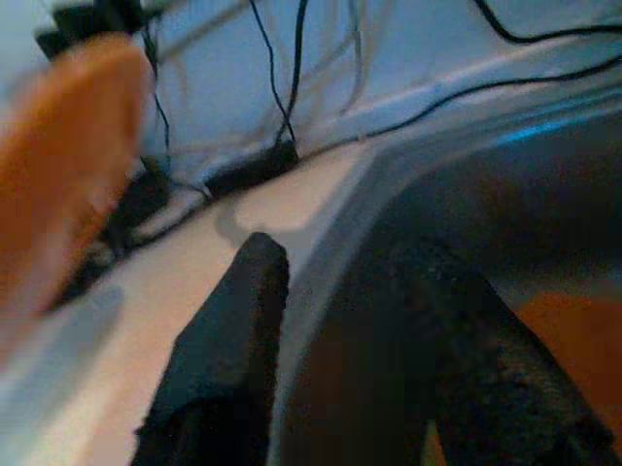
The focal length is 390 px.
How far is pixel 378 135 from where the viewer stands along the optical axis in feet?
1.50

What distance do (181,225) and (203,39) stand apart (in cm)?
24.2

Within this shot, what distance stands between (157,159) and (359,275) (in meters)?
0.51

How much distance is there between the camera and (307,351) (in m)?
0.22

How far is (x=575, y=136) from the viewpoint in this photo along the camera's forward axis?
307 mm

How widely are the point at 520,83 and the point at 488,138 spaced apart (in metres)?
0.09

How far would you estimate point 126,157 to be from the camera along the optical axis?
17.9 centimetres

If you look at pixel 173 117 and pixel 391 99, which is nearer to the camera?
pixel 391 99

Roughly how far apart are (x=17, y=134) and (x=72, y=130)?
0.02 metres

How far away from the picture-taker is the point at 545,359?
6.1cm

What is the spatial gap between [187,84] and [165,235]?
216 mm

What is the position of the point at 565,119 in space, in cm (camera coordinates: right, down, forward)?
(20.5, -8.8, 30.9)

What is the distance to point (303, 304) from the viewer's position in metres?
0.25

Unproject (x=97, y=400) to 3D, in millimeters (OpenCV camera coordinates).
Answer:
(-143, 116, 261)

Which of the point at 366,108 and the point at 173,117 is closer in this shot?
the point at 366,108

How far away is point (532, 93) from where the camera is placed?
0.36 meters

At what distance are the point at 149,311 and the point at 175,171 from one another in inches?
14.30

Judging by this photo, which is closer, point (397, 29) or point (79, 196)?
point (79, 196)

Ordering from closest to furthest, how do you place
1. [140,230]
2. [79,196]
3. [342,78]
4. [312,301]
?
1. [79,196]
2. [312,301]
3. [342,78]
4. [140,230]

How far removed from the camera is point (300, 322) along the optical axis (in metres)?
0.23

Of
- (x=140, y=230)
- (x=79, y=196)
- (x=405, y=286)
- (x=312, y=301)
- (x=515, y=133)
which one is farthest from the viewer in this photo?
(x=140, y=230)

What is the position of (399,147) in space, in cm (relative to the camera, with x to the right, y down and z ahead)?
(9.3, -8.5, 40.2)

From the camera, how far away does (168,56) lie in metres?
0.53
